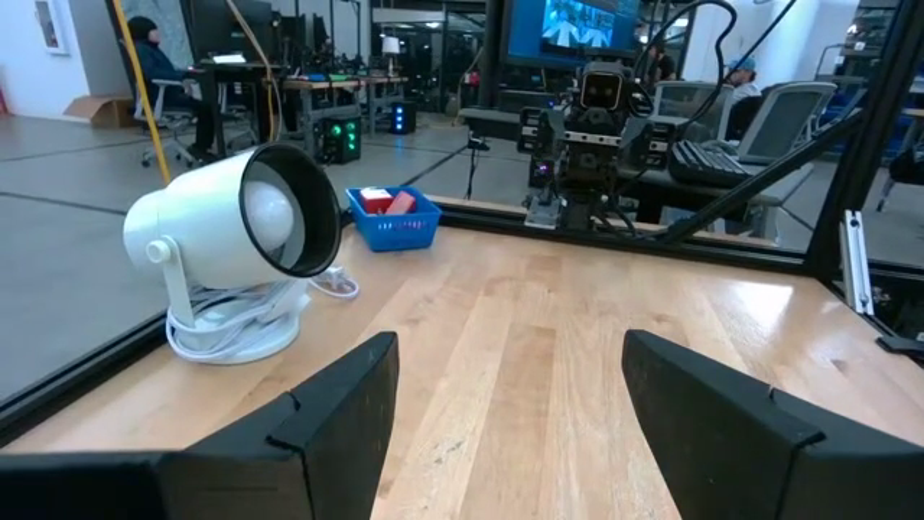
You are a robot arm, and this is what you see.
> If the camera had to face the lamp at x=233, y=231 squarely, which way would it rotate, right or left?
left
> If the robot turns its camera a little to the left, does the lamp move toward the middle of the view?
yes
